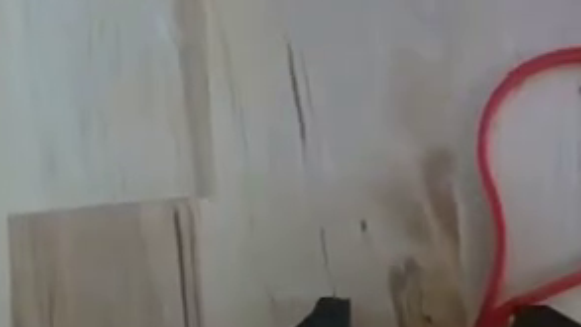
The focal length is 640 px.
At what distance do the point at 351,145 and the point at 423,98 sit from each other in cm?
1.5

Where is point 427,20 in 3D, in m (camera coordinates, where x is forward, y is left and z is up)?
(0.113, -0.024, 0.025)

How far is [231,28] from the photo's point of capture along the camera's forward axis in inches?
4.61

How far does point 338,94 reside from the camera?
11.0cm

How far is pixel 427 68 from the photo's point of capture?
0.111 metres

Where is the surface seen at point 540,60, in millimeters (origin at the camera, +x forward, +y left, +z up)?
(107, -43, 18)

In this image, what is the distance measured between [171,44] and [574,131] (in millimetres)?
72

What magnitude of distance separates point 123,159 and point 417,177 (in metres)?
0.051

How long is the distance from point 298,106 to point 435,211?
2.9cm

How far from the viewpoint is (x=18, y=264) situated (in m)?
0.120

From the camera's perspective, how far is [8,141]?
0.407 ft

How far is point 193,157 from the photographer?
0.379 ft

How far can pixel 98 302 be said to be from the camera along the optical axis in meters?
0.115

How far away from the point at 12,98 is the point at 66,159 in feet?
0.052

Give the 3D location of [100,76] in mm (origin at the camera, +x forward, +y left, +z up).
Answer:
(122, 33, 15)

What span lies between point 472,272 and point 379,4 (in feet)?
0.163

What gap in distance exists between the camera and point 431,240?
107 mm

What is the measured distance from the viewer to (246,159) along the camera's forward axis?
11.3 centimetres
